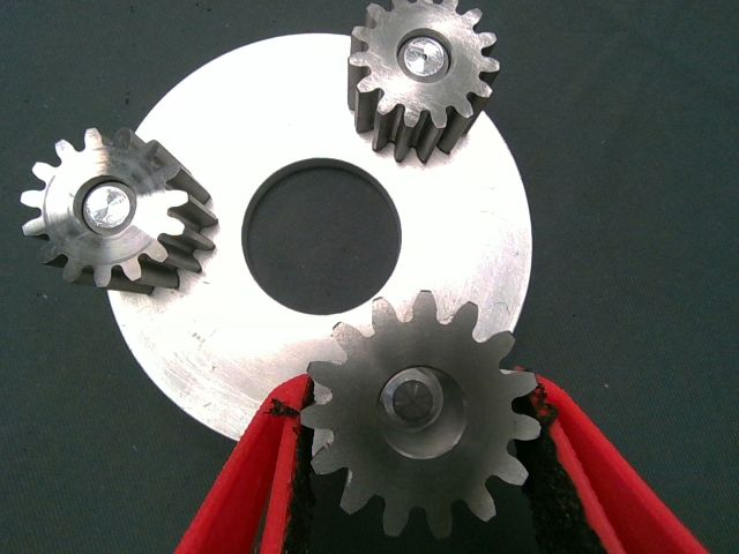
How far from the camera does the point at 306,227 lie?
15.1 cm

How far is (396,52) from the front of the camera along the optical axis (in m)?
0.123

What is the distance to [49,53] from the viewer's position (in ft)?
0.504

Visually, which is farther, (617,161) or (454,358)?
(617,161)

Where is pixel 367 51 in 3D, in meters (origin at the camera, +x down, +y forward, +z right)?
(-0.061, 0.123, -0.002)

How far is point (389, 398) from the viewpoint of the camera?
8.5 cm

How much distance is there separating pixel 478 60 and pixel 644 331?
0.109 meters

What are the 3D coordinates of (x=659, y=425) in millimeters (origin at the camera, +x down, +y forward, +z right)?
(54, 153, 99)

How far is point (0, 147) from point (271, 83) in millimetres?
95

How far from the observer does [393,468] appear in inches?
3.00

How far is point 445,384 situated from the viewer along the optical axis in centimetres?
8.3

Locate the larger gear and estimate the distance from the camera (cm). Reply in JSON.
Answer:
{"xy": [415, 421], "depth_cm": 8.5}

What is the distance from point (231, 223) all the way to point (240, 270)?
0.052 ft

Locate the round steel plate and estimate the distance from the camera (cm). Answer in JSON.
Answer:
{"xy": [218, 359], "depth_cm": 13.9}

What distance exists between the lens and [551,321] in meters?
0.153

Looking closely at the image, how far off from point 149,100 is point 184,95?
17 mm

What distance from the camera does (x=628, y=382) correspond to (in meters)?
0.153

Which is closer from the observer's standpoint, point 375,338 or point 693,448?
point 375,338
